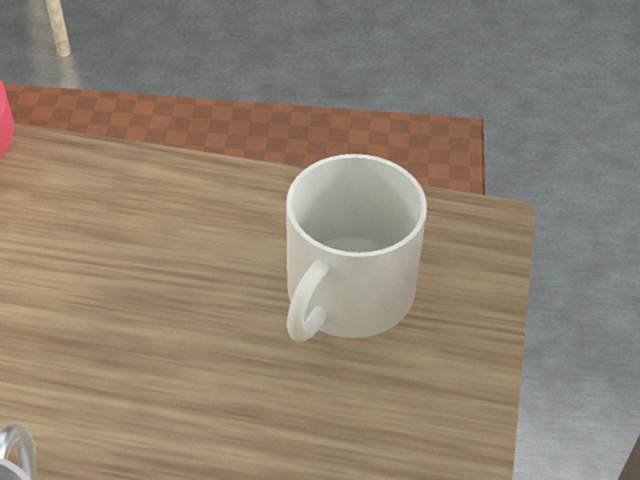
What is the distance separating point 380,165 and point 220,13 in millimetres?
1785

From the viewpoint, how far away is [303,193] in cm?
64.6

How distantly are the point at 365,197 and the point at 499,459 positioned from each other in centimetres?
19.0

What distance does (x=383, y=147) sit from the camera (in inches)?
30.41

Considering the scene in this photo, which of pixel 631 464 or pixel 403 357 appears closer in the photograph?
pixel 403 357

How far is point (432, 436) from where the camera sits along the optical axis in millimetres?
606

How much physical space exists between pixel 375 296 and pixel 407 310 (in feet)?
0.157

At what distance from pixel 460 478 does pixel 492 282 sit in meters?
0.150

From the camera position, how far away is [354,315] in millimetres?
635

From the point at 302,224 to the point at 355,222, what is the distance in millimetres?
43

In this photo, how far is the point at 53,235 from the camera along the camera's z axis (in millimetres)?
706

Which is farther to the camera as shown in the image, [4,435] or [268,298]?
[268,298]

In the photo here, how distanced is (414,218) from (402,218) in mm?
19

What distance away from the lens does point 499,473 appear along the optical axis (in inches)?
23.26

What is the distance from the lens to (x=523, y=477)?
5.181ft

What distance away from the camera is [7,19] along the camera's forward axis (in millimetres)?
2318

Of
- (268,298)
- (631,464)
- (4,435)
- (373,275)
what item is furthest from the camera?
(631,464)

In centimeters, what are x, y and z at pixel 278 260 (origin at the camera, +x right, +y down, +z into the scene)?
(-2.8, 1.4, 69.4)

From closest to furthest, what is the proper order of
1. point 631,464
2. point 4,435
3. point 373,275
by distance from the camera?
point 4,435
point 373,275
point 631,464

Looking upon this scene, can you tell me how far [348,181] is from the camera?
2.172 feet

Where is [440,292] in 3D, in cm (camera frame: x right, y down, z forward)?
(8.0, 3.5, 67.8)

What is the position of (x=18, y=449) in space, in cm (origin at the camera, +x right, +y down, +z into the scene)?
(-15.9, 11.1, 53.7)
